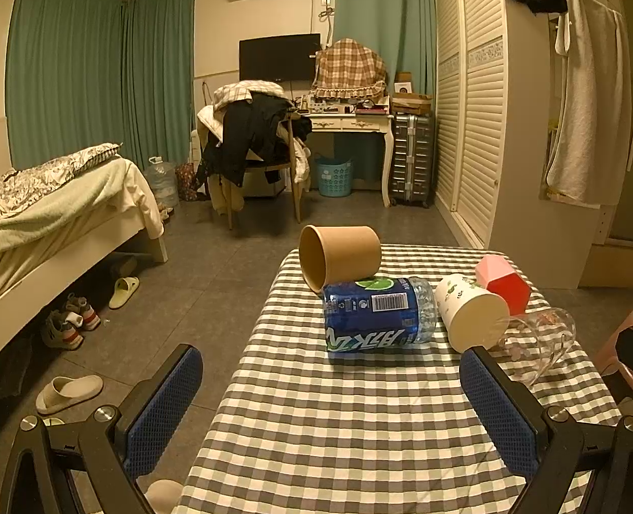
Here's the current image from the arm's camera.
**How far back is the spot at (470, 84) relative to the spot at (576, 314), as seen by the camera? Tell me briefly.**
45.3 centimetres.

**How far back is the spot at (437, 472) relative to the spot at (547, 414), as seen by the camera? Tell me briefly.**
12.2 centimetres.

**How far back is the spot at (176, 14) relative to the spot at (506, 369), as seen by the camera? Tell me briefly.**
206.9 centimetres.

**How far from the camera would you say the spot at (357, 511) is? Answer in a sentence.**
It's about 16.0 centimetres away.

